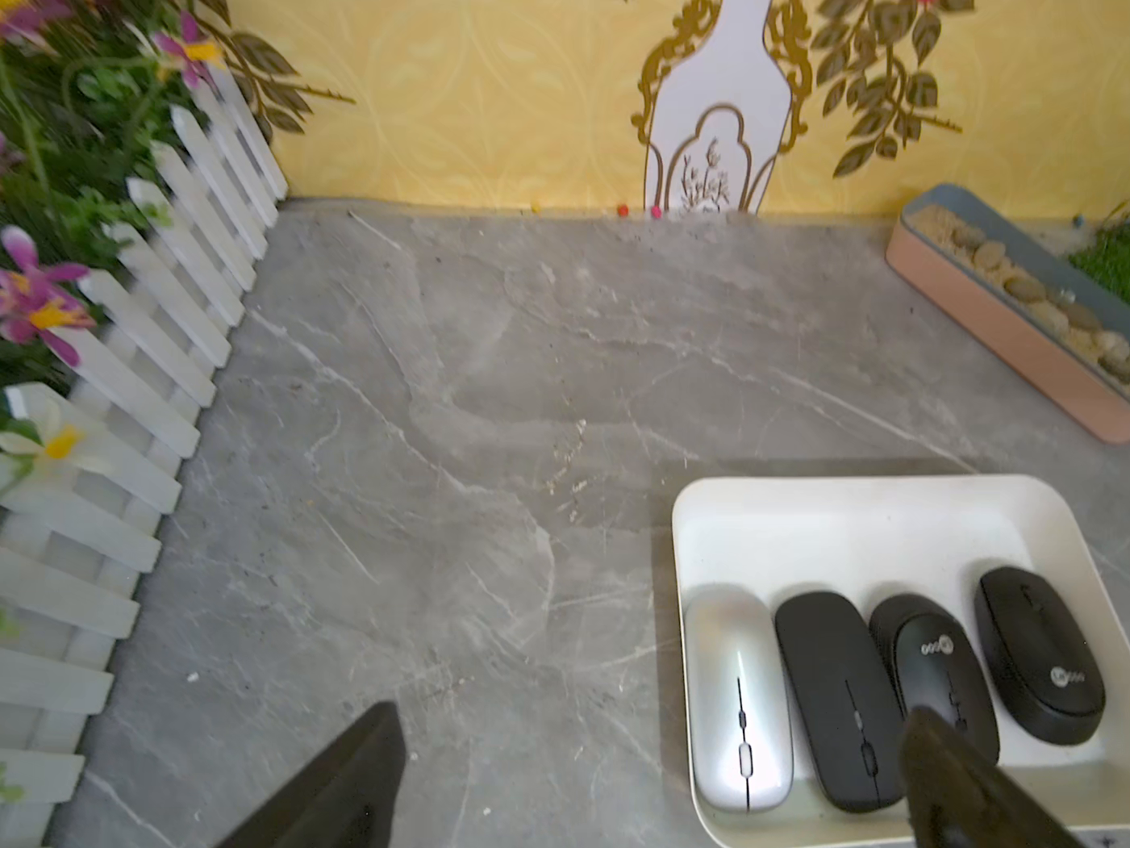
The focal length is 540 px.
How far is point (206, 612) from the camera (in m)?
0.326
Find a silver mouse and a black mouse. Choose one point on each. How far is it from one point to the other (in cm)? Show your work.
Silver mouse: pixel (738, 703), depth ≈ 30.0 cm
Black mouse: pixel (845, 697), depth ≈ 30.8 cm
Gap in the image plane ≈ 6.3 cm
Depth gap = 30.8 - 30.0 = 0.8 cm
Total distance = √(gap in the image plane² + depth gap²) = √(6.3² + 0.8²) = 6.4 cm
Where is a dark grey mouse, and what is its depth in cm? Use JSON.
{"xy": [1039, 657], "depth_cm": 32.1}
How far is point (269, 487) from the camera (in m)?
0.366
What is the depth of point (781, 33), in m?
0.436
